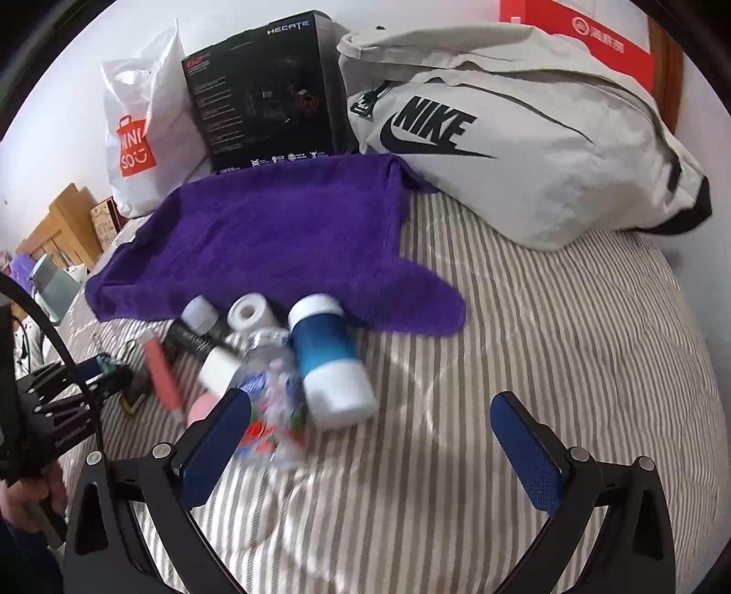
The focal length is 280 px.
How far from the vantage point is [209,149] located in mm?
342

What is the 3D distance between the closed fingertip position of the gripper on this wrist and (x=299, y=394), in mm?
42

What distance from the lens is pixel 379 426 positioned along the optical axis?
0.501ft

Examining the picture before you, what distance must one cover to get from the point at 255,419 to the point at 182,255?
242mm

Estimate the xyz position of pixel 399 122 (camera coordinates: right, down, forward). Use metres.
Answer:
(0.029, -0.197, 0.246)

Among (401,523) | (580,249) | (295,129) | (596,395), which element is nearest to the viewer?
(401,523)

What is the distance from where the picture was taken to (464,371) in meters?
0.168

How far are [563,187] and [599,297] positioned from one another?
105 millimetres

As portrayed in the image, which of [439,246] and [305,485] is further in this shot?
[439,246]

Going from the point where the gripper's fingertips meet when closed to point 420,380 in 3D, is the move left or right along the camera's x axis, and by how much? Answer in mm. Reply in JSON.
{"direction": "right", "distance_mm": 29}

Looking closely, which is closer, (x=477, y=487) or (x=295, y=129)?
(x=477, y=487)

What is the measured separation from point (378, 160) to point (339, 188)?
2.20 inches

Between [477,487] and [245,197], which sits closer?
[477,487]

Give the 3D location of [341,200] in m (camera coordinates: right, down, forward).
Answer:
(-0.032, -0.121, 0.289)

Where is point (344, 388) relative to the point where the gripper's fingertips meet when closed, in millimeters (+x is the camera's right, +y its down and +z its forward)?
(-14, 2, 6)

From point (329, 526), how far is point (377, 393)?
0.086 metres

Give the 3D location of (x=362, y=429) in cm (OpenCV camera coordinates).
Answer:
(-0.5, 6.8, 15.3)

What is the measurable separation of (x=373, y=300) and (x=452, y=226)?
0.445 feet

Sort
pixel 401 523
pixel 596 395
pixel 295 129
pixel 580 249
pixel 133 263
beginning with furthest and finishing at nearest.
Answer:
pixel 295 129
pixel 133 263
pixel 580 249
pixel 596 395
pixel 401 523

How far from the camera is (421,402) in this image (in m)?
0.159

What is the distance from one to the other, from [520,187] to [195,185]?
1.334ft

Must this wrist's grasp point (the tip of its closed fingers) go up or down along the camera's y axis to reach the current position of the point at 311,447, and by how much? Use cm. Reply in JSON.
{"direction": "down", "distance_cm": 4.3}

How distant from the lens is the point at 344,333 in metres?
0.160

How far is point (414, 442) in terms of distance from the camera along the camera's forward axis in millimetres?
145

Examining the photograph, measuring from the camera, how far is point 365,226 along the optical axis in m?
0.256

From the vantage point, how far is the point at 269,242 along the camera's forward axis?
0.844 ft

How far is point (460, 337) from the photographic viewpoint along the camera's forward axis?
18.3 cm
